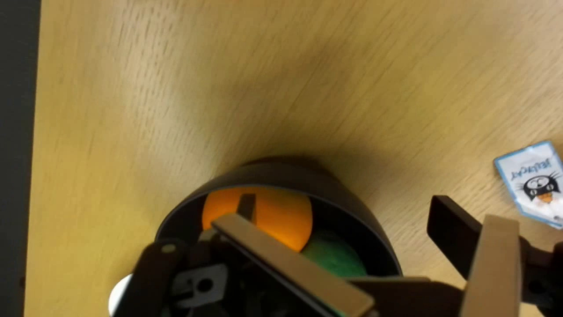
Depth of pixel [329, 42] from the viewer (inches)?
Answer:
roughly 7.6 inches
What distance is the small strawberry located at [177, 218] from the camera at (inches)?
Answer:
not in frame
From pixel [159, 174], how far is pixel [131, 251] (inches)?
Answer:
roughly 4.6 inches
